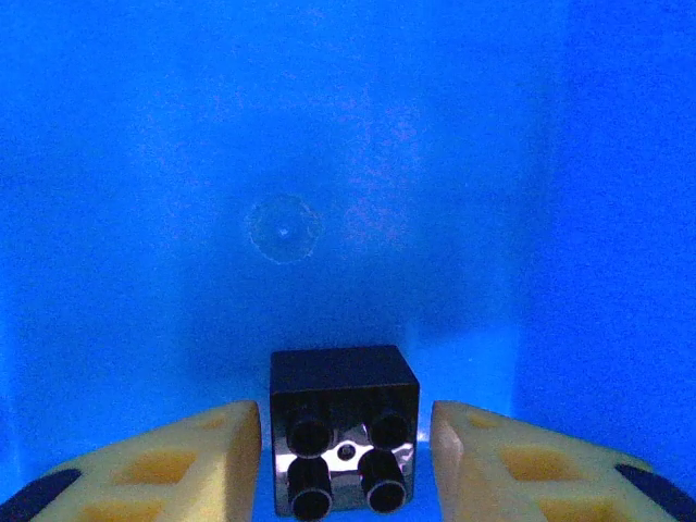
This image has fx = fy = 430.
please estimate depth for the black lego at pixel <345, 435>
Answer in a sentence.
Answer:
The camera is 9.0 centimeters from the black lego at pixel <345, 435>.
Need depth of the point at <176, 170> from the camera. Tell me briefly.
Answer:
Close to 9.3 centimeters.
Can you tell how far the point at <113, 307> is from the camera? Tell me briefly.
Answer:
Close to 9.7 centimeters.
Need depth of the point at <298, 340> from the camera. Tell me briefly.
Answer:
10.5 centimeters or so.
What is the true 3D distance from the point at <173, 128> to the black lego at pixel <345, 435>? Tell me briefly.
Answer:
Estimated: 7.5 centimeters.
